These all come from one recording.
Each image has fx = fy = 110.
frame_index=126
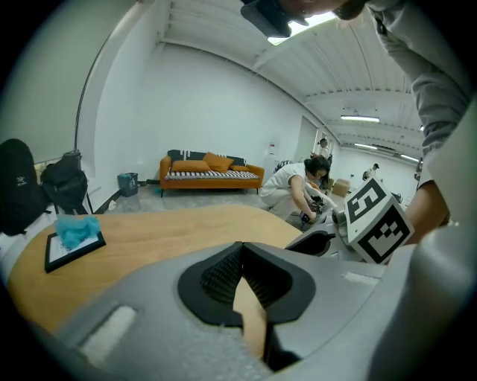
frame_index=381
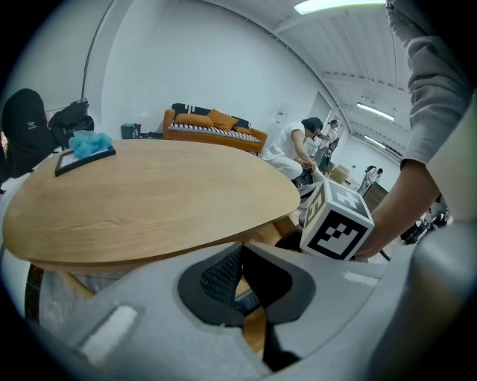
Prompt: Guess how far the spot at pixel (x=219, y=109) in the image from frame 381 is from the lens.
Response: around 1.93 meters

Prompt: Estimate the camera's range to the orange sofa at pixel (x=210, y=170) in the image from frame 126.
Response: around 1.77 meters

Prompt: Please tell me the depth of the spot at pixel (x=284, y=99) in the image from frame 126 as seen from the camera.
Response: around 2.54 meters

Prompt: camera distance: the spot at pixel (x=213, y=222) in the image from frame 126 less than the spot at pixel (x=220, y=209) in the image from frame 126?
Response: yes

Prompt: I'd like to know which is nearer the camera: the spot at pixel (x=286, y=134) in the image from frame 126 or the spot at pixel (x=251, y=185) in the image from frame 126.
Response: the spot at pixel (x=251, y=185) in the image from frame 126

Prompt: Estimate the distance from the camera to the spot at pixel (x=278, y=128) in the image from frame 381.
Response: around 2.48 meters

